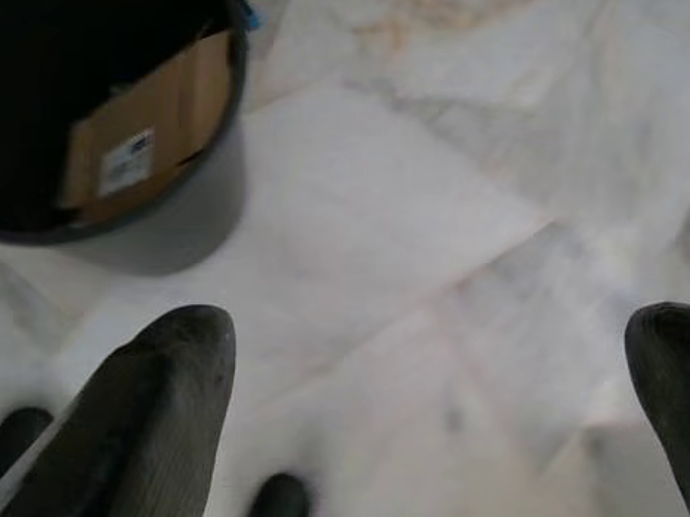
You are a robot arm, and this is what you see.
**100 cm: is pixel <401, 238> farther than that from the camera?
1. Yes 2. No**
2.

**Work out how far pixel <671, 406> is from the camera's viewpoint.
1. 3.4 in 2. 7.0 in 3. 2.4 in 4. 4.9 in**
1.

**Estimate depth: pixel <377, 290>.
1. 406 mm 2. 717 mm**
2.

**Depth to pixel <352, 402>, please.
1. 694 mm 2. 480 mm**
1.

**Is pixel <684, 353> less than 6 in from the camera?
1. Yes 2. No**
1.

